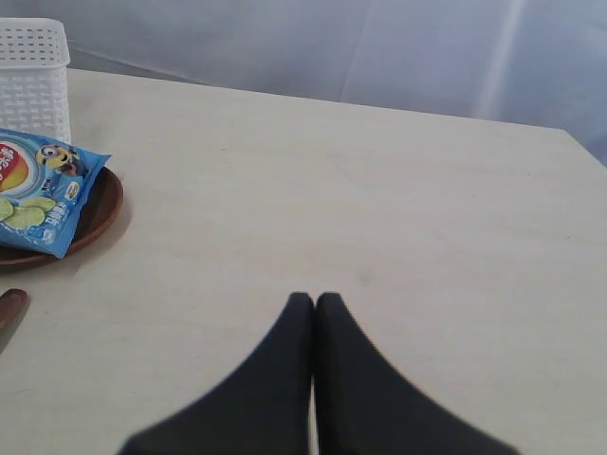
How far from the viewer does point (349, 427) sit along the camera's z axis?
61 mm

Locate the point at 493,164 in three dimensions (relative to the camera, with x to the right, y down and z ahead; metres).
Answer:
(0.236, -0.053, 0.580)

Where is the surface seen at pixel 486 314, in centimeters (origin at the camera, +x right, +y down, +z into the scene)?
(14.6, 8.5, 37.3)

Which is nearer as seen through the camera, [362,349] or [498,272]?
[362,349]

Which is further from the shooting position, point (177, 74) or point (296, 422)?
point (177, 74)

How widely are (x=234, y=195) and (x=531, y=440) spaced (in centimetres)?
30.4

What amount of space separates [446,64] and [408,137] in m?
0.323

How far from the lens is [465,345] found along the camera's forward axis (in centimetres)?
34.4

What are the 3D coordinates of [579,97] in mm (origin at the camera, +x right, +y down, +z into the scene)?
(514, -205, 875)

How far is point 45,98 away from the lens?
0.436 m

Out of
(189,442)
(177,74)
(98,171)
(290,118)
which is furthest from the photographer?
(177,74)

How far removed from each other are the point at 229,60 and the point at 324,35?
186 millimetres

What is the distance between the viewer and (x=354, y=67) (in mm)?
865

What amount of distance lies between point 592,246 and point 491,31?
0.488 m

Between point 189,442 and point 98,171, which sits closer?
point 189,442

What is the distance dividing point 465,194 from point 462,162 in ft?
0.242

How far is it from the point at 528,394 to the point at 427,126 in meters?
0.404

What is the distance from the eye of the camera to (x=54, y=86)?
434 millimetres

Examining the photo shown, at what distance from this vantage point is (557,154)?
63.1cm

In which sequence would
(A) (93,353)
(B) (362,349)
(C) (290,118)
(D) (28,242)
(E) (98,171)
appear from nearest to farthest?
(B) (362,349), (A) (93,353), (D) (28,242), (E) (98,171), (C) (290,118)

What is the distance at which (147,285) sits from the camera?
0.344 m

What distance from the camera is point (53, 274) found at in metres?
0.340

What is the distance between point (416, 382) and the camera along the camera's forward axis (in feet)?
1.027
